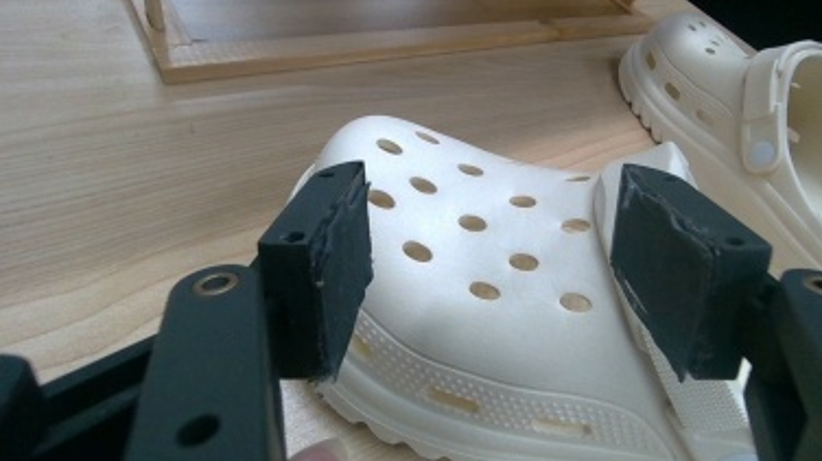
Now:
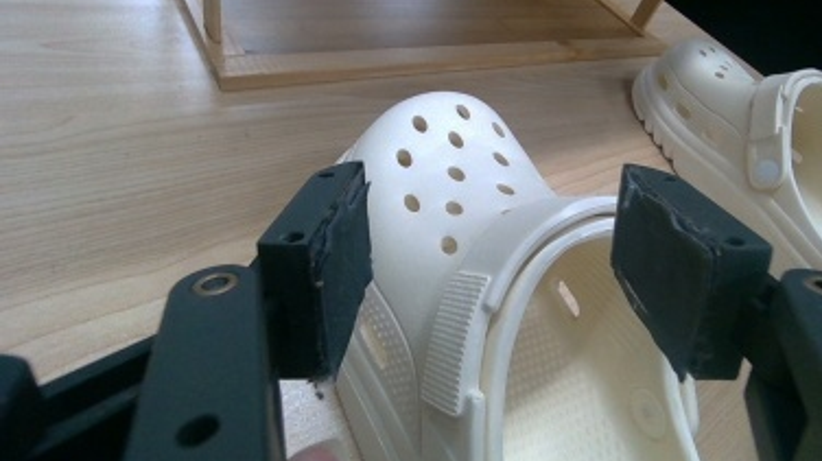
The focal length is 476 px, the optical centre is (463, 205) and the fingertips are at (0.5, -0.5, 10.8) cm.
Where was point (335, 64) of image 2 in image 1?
[293, 51]
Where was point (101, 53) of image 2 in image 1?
[26, 46]
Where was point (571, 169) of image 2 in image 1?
[553, 156]
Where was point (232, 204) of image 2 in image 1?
[171, 209]
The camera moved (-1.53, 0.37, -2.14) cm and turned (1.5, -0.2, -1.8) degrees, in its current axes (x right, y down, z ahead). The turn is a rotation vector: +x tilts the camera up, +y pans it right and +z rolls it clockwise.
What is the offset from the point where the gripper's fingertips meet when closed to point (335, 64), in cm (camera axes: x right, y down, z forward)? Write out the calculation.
Match in image 1: (293, 51)
Lens distortion: small
Corrected for the turn = (293, 51) rotated by (-1.5, 0.2, 1.8) degrees = (301, 60)
Disparity in x = 301 - 335 = -34 px
Pixels from centre = 301 - 463 = -162 px
Depth = (focal length · move right - pixels from centre · move ahead) / disparity = (476 · (-1.53) - (-162) · (-2.14)) / (-34) = (-728.28 - 346.68) / (-34) = -1074.96 / (-34) = 31.6 cm
Right of the camera = (x - centre x) · depth / focal length = (335 - 463) · 31.6 / 476 = -8.5 cm
Down from the camera = (y - centre y) · depth / focal length = (64 - 205) · 31.6 / 476 = -9.4 cm
From the fingertips = (right, down, depth) - fingertips = (-8.5, -9.4, 31.6) - (0.5, -0.5, 10.8) = (-9.0, -8.9, 20.8) cm
If I closed now, would that point be between the fingertips? no
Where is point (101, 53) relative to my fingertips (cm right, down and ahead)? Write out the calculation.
Match in image 1: (26, 46)
Lens distortion: small
Corrected for the turn = (26, 46) rotated by (-1.5, 0.2, 1.8) degrees = (38, 47)
Disparity in x = 38 - 101 = -63 px
Pixels from centre = 38 - 463 = -425 px
Depth = (focal length · move right - pixels from centre · move ahead) / disparity = (476 · (-1.53) - (-425) · (-2.14)) / (-63) = (-728.28 - 909.5) / (-63) = -1637.78 / (-63) = 26.0 cm
Right of the camera ≈ -20.0 cm
Down from the camera ≈ -8.4 cm
From the fingertips = (right, down, depth) - fingertips = (-20.0, -8.4, 26.0) - (0.5, -0.5, 10.8) = (-20.5, -7.9, 15.2) cm
If I closed now, would that point be between the fingertips? no
